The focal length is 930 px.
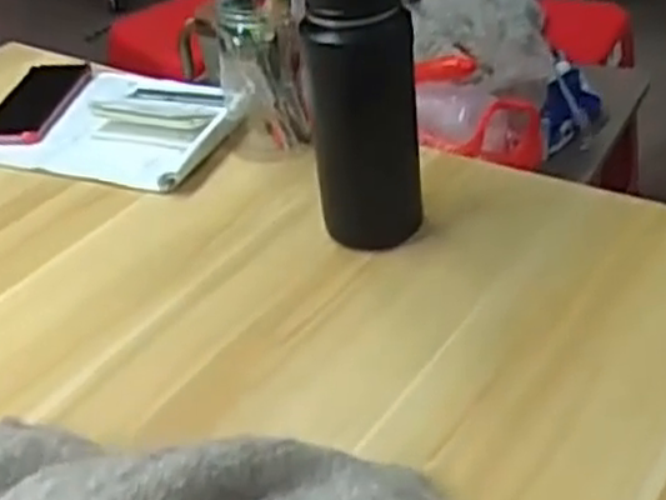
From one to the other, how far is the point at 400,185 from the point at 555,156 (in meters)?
0.469

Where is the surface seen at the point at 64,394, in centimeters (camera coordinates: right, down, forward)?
(-19.1, 10.3, 65.4)

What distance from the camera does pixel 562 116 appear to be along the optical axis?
3.732 feet

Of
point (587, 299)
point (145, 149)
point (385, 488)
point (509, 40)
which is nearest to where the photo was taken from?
point (385, 488)

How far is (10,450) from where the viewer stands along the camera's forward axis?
1.886ft

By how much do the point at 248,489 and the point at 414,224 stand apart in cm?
36.4

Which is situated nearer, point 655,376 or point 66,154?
point 655,376

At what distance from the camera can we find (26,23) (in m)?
2.376

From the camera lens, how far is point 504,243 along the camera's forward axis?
0.743 metres

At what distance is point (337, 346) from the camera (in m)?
0.664

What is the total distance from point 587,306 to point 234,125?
400 mm

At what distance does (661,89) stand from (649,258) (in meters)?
1.708

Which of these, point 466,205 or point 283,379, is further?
point 466,205

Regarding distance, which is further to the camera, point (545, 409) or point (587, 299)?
point (587, 299)

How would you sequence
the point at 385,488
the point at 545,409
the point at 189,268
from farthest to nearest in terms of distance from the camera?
the point at 189,268 > the point at 545,409 > the point at 385,488

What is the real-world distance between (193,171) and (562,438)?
45.0cm

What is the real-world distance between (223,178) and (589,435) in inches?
17.36

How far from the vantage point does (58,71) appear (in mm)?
1081

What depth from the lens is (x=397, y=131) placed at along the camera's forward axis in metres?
0.720

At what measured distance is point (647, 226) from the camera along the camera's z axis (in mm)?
740

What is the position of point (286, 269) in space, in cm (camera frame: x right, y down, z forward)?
(-3.7, 1.6, 74.9)

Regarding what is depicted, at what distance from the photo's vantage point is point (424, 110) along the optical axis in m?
0.995

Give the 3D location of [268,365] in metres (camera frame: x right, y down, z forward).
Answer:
(-0.046, 0.083, 0.661)
